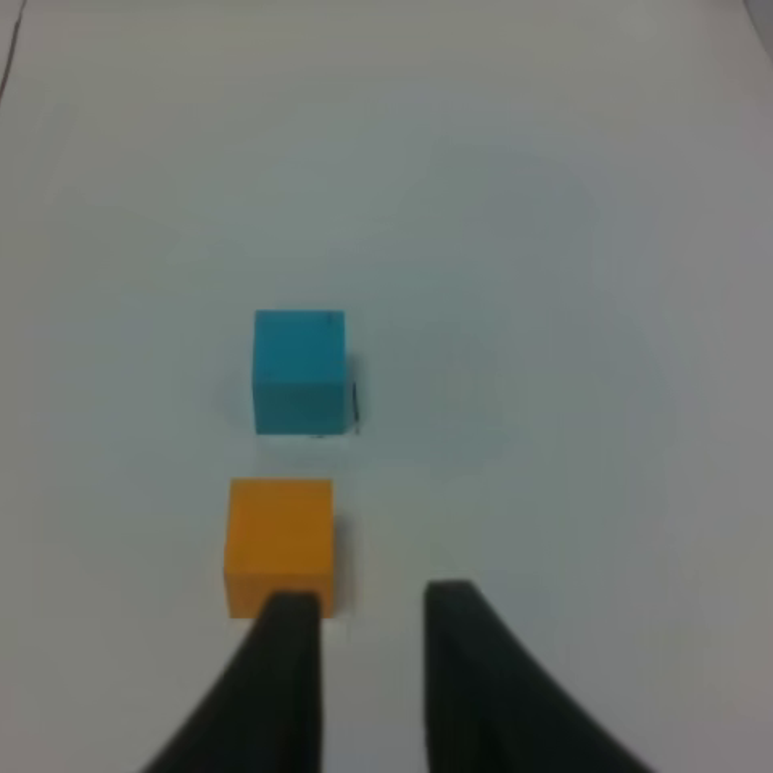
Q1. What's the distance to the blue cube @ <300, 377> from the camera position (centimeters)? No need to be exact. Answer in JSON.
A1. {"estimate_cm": 41}

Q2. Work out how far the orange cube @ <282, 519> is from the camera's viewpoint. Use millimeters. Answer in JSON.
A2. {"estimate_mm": 372}

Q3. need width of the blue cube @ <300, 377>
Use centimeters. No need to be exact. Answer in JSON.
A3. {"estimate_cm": 4}

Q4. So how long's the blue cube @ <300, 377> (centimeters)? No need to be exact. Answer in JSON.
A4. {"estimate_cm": 5}

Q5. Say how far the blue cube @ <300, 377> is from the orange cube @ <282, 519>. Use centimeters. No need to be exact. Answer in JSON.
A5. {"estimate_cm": 7}

